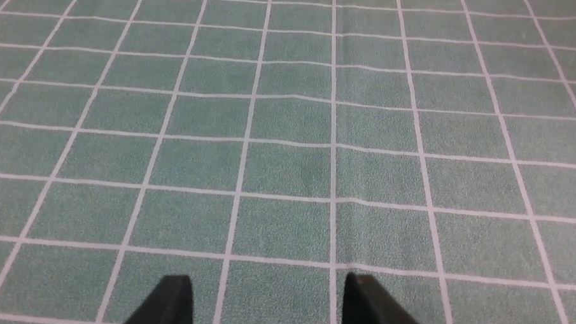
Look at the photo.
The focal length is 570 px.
### What distance is the surface at (62,83) from the camera at?
I'd estimate 340 millimetres.

### What distance is the surface at (302,102) from the camera at?
I'd estimate 344 millimetres.

### What distance is the surface at (168,111) from the camera at?
I'd estimate 329 millimetres.

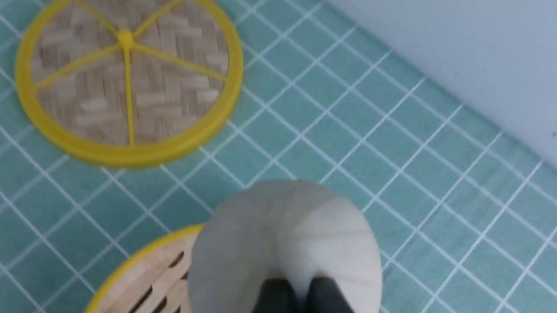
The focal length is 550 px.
### What distance is the surface at (59,78) from the camera at?
I'd estimate 547 millimetres.

### What distance is the surface at (32,123) from the camera at?
I'd estimate 544 millimetres.

### What distance is the surface at (463,44) from the camera at?
I'd estimate 524 millimetres.

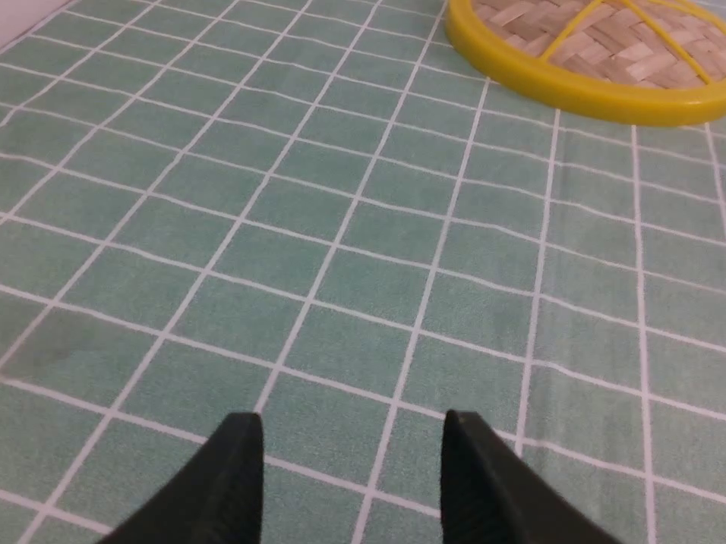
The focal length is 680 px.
### What distance is the surface at (16,500) from the camera at?
I'd estimate 206 millimetres.

### What distance is the surface at (227,158) from the camera at?
I'd estimate 355 millimetres.

### What distance is the surface at (3,166) from the camera at?
I'd estimate 322 millimetres.

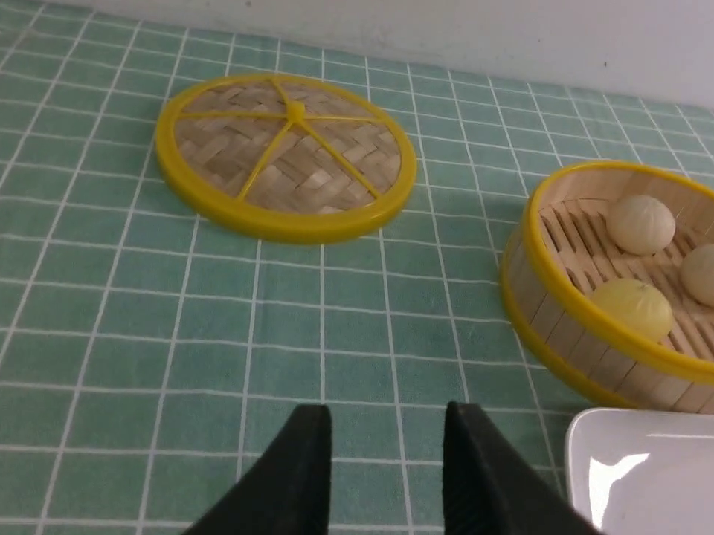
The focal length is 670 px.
### What distance is the surface at (121,444) from the camera at?
I'd estimate 372 millimetres.

### What distance is the surface at (162,155) from the camera at?
I'd estimate 527 millimetres.

### What distance is the surface at (689,101) from the camera at?
I'd estimate 846 millimetres.

